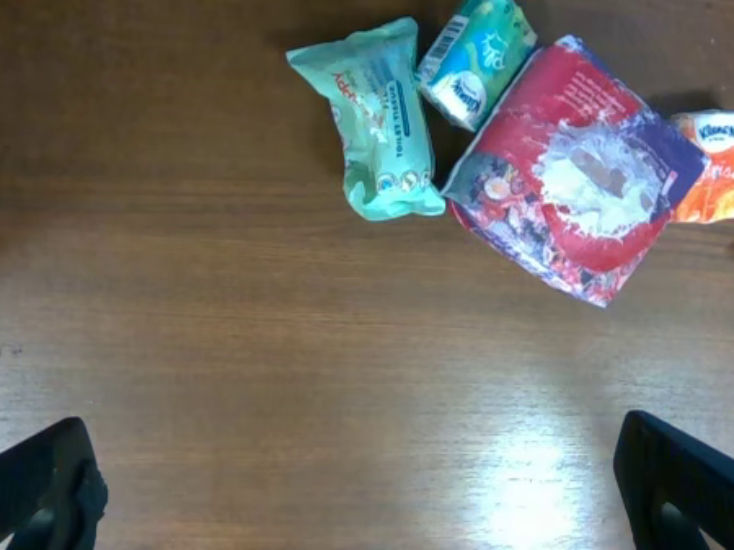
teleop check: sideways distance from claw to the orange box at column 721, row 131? right 25.4 cm
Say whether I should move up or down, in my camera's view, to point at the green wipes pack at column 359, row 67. up
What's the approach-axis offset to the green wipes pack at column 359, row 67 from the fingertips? 25.9 cm
